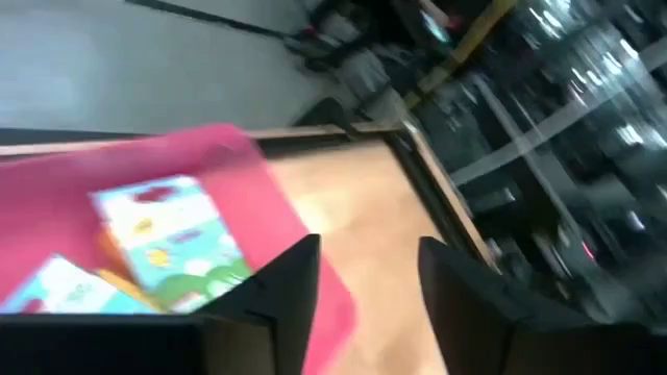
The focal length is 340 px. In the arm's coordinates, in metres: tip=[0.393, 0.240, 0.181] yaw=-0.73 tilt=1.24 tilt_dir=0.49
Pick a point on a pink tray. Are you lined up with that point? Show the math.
Pink tray: at (49, 224)
Going straight down, the gripper lands at: (144, 367)
Gap right in the picture ≈ -0.084 m
Gap up in the picture ≈ 0.065 m
Picture right, in the arm's axes = (cos(yaw), sin(yaw)) = (cos(-0.73), sin(-0.73)) = (0.745, -0.667)
Picture up, in the arm's axes = (-sin(yaw), cos(yaw)) = (0.667, 0.745)
Move = gap right × picture right + gap up × picture up = -0.084 × (0.745, -0.667) + 0.065 × (0.667, 0.745) = (-0.019, 0.104) m
New position = tip + move = (0.393, 0.240) + (-0.019, 0.104) = (0.374, 0.344) m
Length of the move = √((-0.019)² + 0.104²) = 0.106 m
Lined up (within 0.02 m)? 0.106 ≥ 0.02, so no
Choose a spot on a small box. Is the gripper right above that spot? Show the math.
Small box: at (165, 227)
Going straight down, the gripper lands at: (144, 367)
Gap right in the picture ≈ -0.027 m (as if seen from straight overhead; perspective puts the point's pixel right of the landing spot)
Gap up in the picture ≈ 0.075 m
Picture right, in the arm's axes = (cos(yaw), sin(yaw)) = (cos(-0.73), sin(-0.73)) = (0.745, -0.667)
Picture up, in the arm's axes = (-sin(yaw), cos(yaw)) = (0.667, 0.745)
Move = gap right × picture right + gap up × picture up = -0.027 × (0.745, -0.667) + 0.075 × (0.667, 0.745) = (0.030, 0.074) m
New position = tip + move = (0.393, 0.240) + (0.030, 0.074) = (0.423, 0.314) m
Length of the move = √(0.030² + 0.074²) = 0.080 m
Lined up (within 0.02 m)? 0.080 ≥ 0.02, so no
